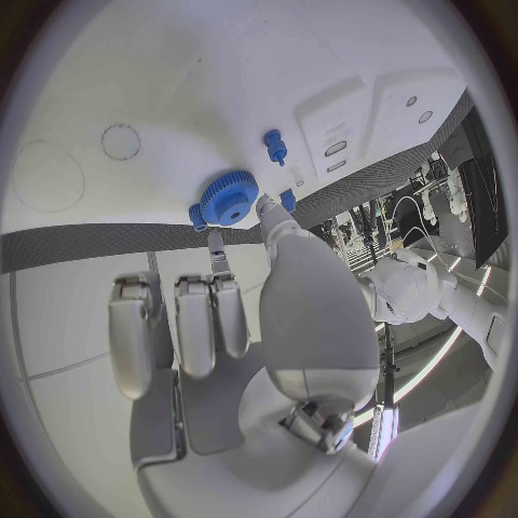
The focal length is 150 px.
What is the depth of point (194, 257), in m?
1.003
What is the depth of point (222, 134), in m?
0.082
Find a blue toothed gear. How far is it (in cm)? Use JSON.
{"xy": [229, 199], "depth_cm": 13.3}
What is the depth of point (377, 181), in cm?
27.2
